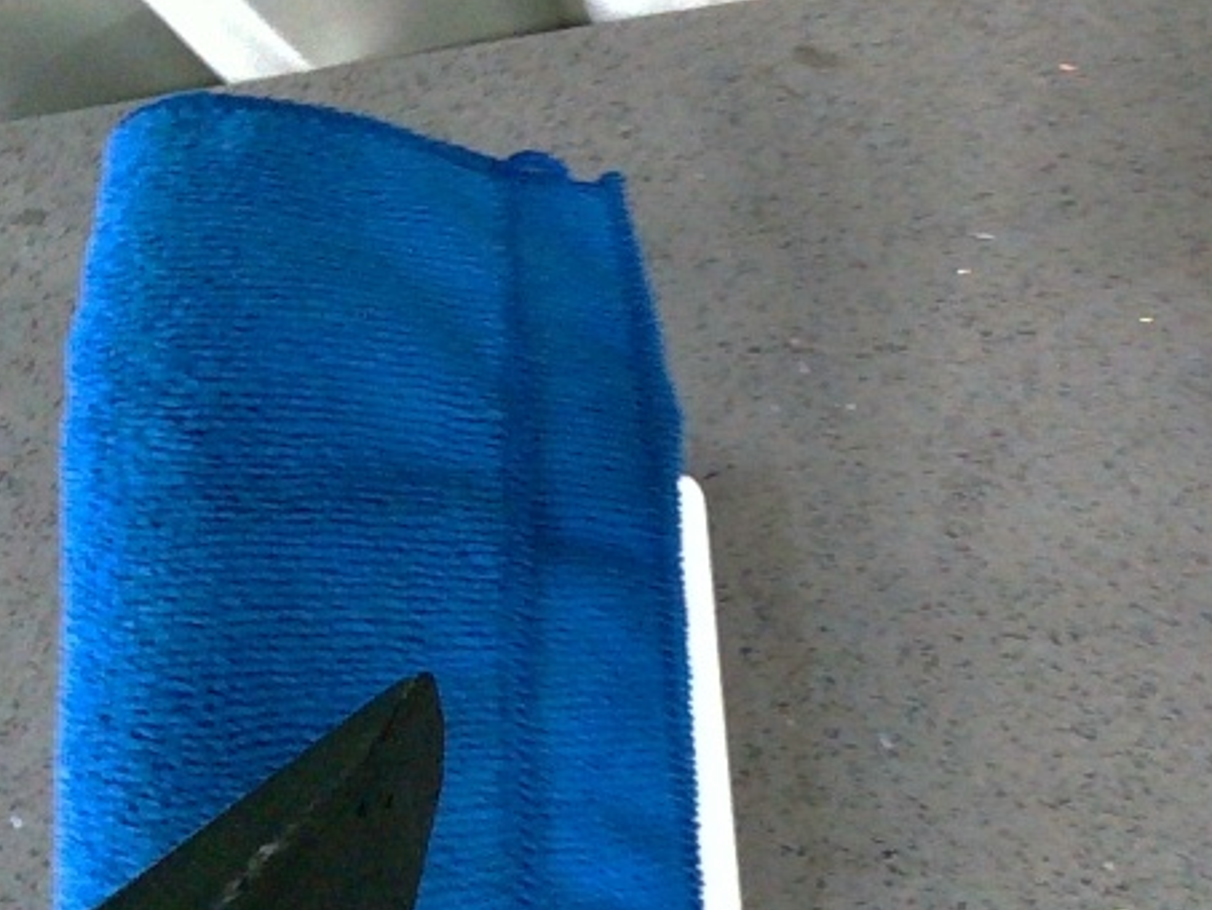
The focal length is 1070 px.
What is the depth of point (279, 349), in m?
0.183
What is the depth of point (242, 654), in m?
0.165
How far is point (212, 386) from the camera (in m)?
0.177
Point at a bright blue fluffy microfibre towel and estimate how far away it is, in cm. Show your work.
Location: (375, 429)
Edges: (63, 610), (681, 605)
Size in the image = sqrt((681 - 63)^2 + (610 - 605)^2) = 618 px
True size: about 10.3 cm
Depth = focal length * true size / size in the image = 1070 * 10.3 / 618 = 17.8 cm
